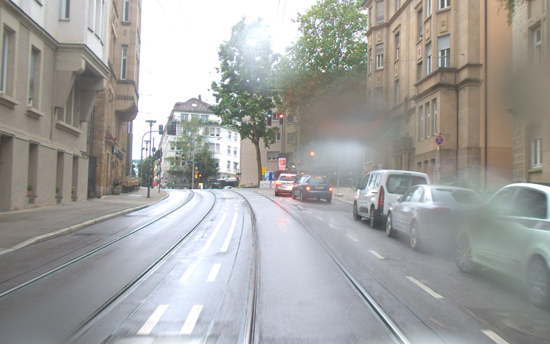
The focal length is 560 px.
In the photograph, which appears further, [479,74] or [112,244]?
[479,74]

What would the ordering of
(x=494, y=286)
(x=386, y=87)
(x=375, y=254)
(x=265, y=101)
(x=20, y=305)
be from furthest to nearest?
(x=265, y=101), (x=386, y=87), (x=375, y=254), (x=494, y=286), (x=20, y=305)

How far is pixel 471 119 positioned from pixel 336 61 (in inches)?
1720

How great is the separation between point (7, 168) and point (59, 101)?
4.56 metres

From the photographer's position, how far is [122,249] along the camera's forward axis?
11.1 metres

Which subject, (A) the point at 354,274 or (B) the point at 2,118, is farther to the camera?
(B) the point at 2,118

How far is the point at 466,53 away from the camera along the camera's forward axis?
28760 millimetres

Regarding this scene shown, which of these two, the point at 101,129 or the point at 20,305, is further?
the point at 101,129

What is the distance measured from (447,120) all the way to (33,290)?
25.8 m

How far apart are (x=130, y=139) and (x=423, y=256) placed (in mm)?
37157

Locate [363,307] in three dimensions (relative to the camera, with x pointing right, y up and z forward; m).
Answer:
(1.04, -1.50, 6.51)

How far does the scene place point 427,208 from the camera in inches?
469

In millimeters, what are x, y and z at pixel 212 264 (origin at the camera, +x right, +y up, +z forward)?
(-1017, -1439, 9226)

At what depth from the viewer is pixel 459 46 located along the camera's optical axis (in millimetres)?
29839

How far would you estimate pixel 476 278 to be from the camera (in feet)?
28.4

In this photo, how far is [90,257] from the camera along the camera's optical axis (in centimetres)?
999

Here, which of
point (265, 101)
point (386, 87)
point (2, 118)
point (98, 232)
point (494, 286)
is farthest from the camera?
point (265, 101)

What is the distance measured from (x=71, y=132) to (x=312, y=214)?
10.7 metres

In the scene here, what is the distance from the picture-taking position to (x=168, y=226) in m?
15.6

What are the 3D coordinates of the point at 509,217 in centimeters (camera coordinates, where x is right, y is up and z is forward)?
(346, -64, 816)

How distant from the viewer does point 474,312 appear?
629 cm

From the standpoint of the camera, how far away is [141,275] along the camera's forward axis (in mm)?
8315

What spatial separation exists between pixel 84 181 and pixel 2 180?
25.5 ft
